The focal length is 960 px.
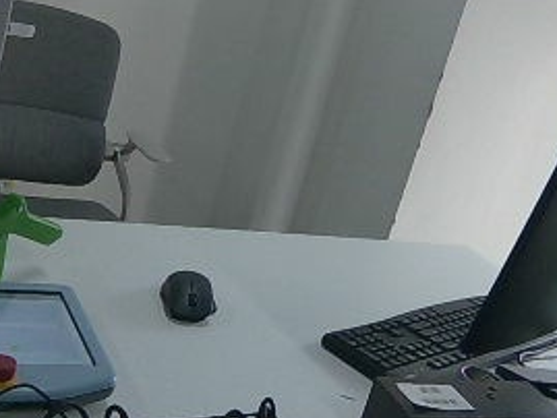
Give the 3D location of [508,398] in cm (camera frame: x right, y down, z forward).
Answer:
(26.9, 22.2, 114.0)

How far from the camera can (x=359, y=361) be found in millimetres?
1257

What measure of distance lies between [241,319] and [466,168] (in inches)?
55.53

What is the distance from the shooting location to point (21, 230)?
1188 millimetres

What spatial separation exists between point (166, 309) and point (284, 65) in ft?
5.385

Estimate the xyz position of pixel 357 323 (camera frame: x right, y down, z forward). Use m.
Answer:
(0.113, 0.165, 1.395)

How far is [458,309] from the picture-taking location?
1512 mm

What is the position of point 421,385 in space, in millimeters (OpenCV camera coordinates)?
(162, 201, 1105)

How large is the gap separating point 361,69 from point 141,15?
632mm

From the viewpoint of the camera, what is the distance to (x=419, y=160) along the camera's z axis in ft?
8.084

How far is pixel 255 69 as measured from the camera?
9.503 feet

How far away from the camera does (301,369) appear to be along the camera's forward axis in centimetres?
120.5

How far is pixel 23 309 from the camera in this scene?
110.2 cm

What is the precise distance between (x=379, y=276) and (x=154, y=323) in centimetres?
50.8

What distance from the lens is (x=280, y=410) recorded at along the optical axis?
1.099 m

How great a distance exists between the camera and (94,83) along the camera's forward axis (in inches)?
95.09

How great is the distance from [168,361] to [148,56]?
1.733 metres
